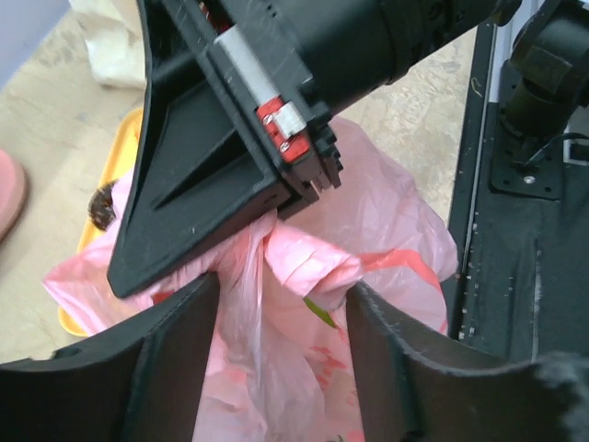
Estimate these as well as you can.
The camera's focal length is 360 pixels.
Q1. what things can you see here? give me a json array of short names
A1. ["black robot gripper", "pink plastic bag", "yellow tray", "black equipment", "light-coloured surface"]

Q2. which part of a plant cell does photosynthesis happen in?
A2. the chloroplasts

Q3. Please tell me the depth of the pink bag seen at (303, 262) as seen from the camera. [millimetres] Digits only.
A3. 120

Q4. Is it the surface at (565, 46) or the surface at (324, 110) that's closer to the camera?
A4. surface at (324, 110)

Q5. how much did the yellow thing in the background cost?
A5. can't tell from a photo

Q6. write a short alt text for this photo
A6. robot gripper holding a thin pink plastic bag

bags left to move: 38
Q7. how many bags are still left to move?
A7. there are 38 bags left to move.

